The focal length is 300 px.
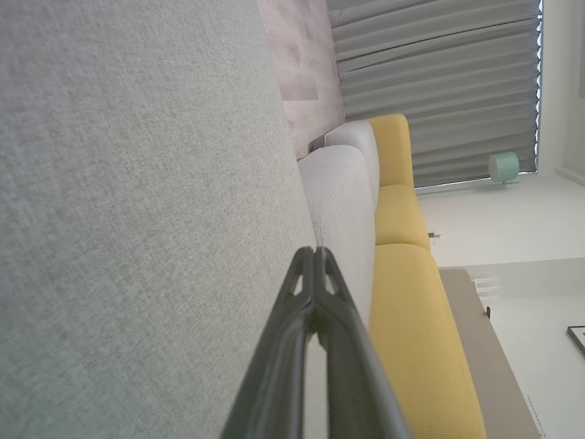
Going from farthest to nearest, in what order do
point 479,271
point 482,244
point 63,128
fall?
point 482,244 > point 479,271 > point 63,128

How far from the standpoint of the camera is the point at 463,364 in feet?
2.983

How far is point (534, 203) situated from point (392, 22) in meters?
2.277

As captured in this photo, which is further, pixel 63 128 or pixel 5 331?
pixel 63 128

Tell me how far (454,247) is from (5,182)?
2376 mm

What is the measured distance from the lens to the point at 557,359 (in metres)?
1.353

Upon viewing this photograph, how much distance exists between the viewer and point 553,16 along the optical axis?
8.667ft

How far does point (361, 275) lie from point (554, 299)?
5.761ft

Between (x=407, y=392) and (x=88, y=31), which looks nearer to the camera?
(x=88, y=31)

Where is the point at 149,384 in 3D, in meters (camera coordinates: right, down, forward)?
(-0.064, 0.074, 0.132)

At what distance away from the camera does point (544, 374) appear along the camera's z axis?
1.305 metres

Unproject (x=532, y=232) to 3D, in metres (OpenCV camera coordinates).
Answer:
(1.758, 0.093, 2.036)

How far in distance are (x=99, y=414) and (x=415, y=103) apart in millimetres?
3747

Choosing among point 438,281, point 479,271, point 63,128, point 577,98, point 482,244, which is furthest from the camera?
point 577,98

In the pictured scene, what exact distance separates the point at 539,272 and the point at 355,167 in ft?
4.951

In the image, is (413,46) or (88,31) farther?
(413,46)

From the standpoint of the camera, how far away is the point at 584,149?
268.3 cm

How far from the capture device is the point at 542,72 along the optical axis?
283.3 cm

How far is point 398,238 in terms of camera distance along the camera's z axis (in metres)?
1.755

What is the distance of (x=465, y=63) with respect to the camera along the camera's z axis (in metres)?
3.016

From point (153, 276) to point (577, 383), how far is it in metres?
1.905

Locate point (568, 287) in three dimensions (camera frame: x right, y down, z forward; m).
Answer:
(1.756, 0.431, 1.723)

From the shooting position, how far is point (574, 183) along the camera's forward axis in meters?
2.695
